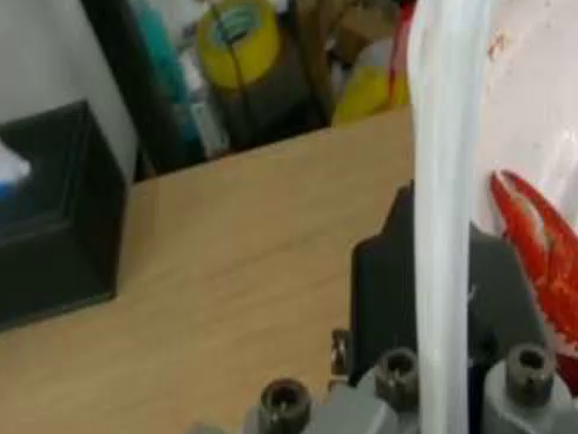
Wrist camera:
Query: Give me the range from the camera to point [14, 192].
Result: Approx. 559 millimeters.
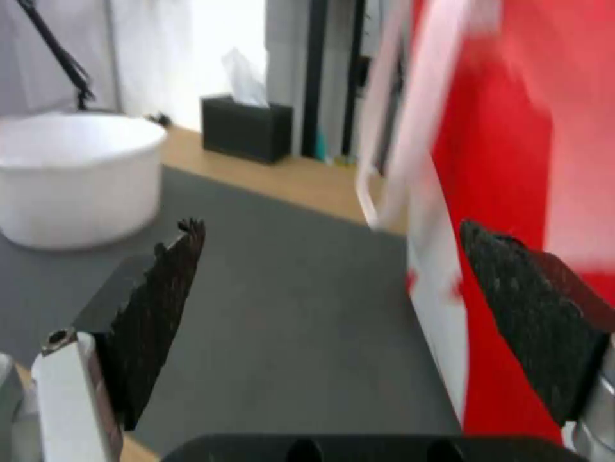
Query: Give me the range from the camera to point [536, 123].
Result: Approx. 145 millimeters.
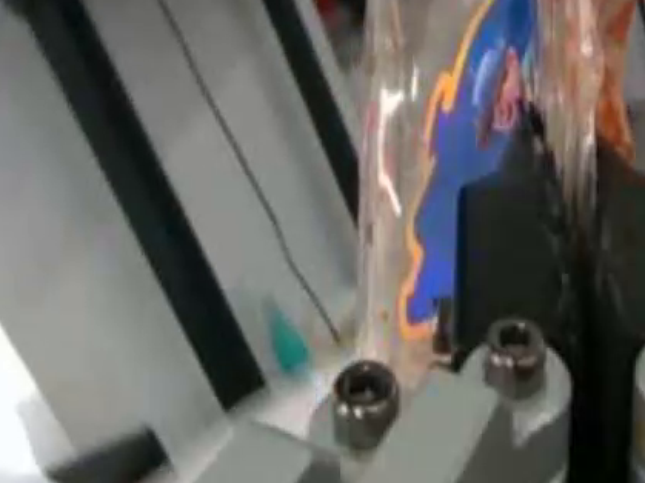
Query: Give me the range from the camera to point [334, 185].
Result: Approx. 1466 millimeters.
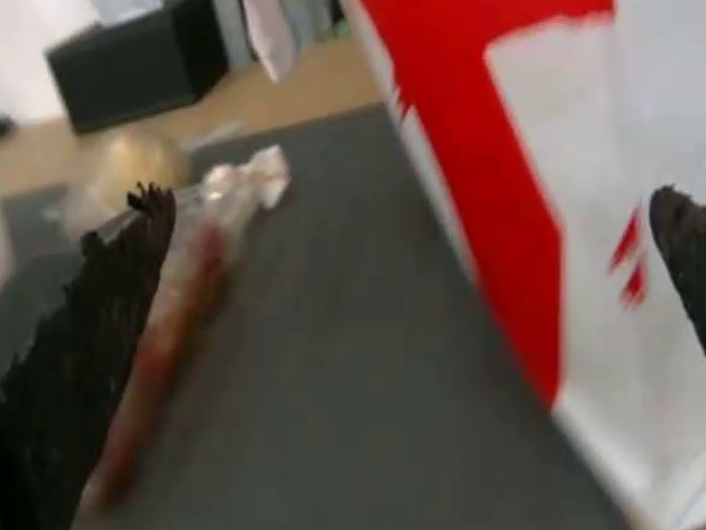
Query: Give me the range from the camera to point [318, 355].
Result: Approx. 336 millimeters.
